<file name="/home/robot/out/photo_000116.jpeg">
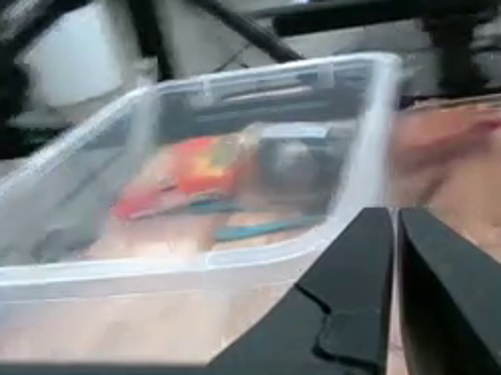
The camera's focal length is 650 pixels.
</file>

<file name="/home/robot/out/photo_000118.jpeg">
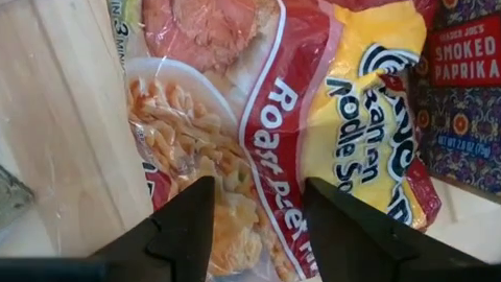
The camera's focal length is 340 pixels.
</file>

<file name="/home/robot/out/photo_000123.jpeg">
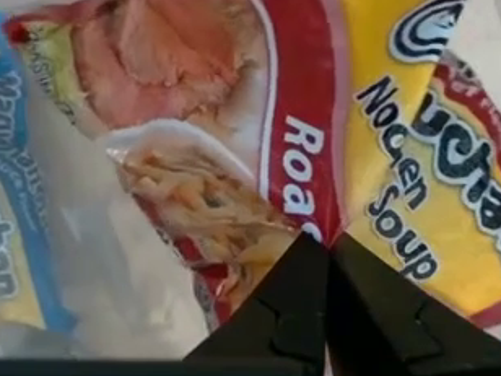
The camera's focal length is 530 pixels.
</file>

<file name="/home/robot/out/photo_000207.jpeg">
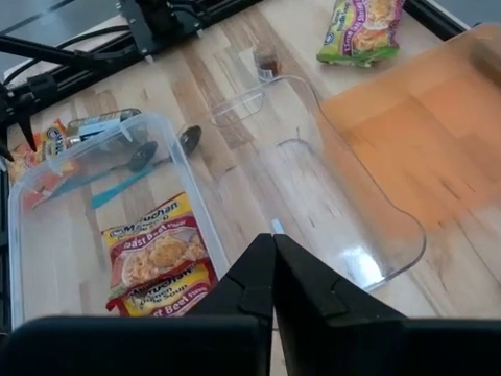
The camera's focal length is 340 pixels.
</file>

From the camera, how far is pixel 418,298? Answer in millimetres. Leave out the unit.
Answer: 362
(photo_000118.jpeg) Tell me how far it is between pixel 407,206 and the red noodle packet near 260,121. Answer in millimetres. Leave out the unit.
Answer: 66
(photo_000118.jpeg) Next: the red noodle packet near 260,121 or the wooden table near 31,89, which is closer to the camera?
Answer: red noodle packet
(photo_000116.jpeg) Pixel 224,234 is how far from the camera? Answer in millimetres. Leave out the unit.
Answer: 567
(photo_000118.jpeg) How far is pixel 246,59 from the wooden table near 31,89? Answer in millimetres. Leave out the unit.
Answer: 109
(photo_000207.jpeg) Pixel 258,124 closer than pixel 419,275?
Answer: Nope
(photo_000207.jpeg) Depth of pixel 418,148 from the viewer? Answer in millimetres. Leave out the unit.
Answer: 442
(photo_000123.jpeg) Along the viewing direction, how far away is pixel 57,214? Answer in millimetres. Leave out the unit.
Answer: 236
